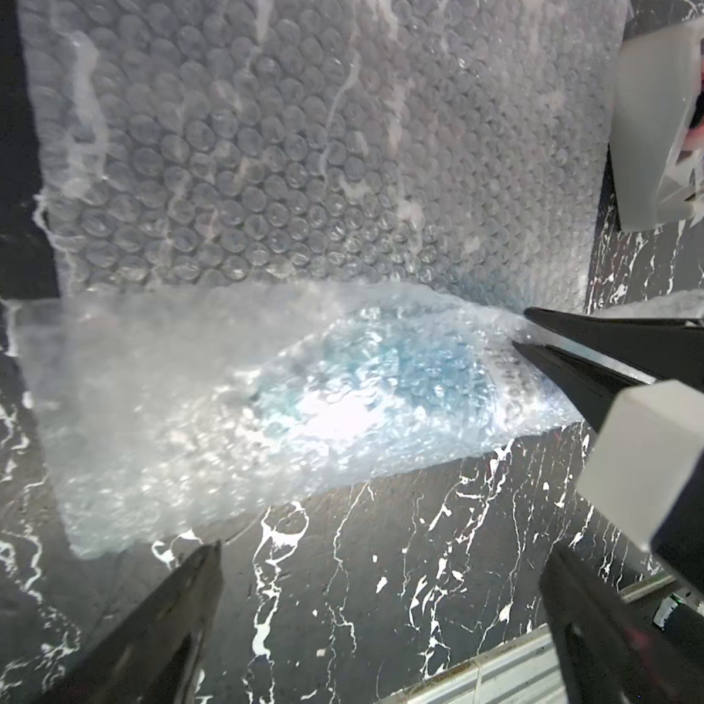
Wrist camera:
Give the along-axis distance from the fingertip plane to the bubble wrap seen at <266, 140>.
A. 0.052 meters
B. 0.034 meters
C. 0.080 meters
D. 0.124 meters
D
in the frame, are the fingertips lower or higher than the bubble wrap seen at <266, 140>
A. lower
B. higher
A
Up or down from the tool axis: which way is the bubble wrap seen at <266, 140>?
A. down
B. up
B
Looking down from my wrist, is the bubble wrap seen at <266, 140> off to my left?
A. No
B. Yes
B
